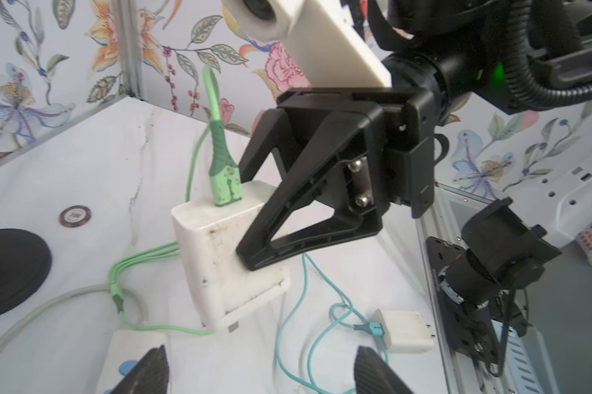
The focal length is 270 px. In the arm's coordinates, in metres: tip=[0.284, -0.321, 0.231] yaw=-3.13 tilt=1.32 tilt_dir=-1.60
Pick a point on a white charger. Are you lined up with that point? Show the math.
White charger: at (213, 243)
Going straight down, the gripper lands: below the picture
Offset right in the picture ≈ -0.023 m
Offset up in the picture ≈ 0.040 m
Picture right, in the arm's axes = (cos(yaw), sin(yaw)) = (cos(-3.13), sin(-3.13)) = (-1.000, -0.012)
Picture up, in the arm's axes = (-sin(yaw), cos(yaw)) = (0.012, -1.000)
Move = offset right * picture right + offset up * picture up = -0.023 * (-1.000, -0.012) + 0.040 * (0.012, -1.000) = (0.023, -0.040) m
Target = tip + move = (0.284, -0.321) + (0.023, -0.040) = (0.307, -0.361) m
Length of the move = sqrt(0.023^2 + (-0.040)^2) = 0.046 m
Lined up (within 0.02 m)? 0.046 >= 0.02, so no
